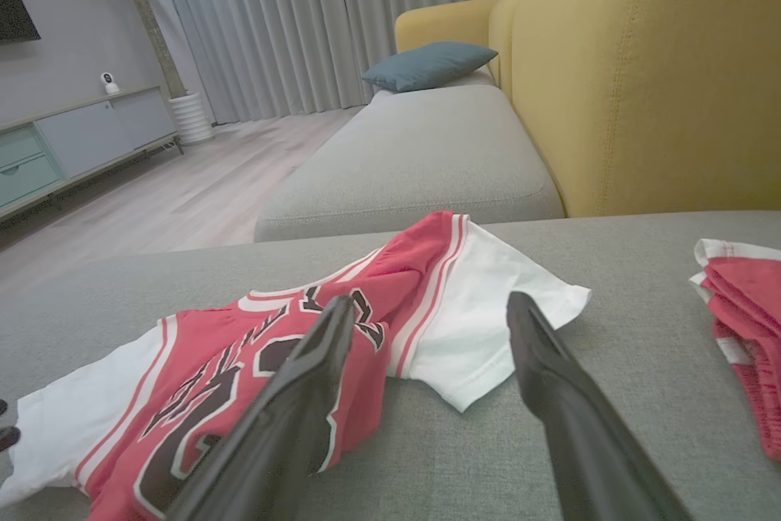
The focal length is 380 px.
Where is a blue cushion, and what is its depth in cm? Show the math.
Pixel: (426, 67)
Opposite edges: (372, 84), (487, 48)
Span in pixels = √((487 − 372)² + (84 − 48)²) = 121 px
Actual span ≈ 52.5 cm
Distance = focal length × actual span / span in pixels = 380 × 52.5 / 121 = 164.9 cm
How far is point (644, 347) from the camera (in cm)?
25.6
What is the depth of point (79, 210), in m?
2.044
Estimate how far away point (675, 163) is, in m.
0.492
